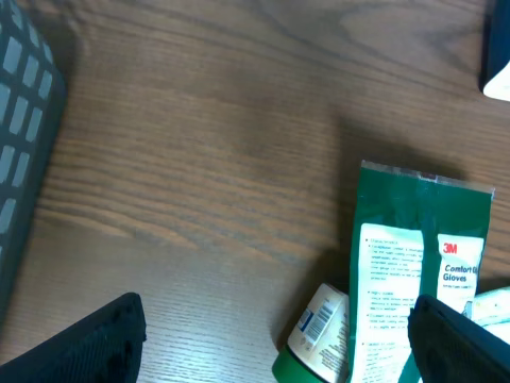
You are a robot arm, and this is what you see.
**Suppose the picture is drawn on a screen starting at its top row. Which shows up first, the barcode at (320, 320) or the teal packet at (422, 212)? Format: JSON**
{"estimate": "the teal packet"}

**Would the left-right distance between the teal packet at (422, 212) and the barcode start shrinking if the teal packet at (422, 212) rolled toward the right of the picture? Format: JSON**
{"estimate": "no"}

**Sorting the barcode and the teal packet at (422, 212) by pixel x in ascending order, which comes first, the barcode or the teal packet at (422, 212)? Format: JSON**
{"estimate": "the barcode"}

